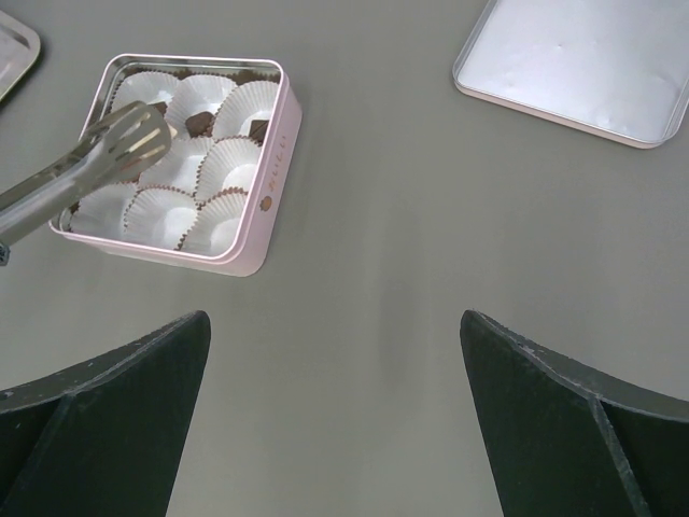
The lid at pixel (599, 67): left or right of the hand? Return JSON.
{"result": "right"}
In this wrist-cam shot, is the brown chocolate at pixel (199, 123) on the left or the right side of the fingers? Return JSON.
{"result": "left"}
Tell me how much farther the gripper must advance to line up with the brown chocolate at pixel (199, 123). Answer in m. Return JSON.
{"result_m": 0.279}
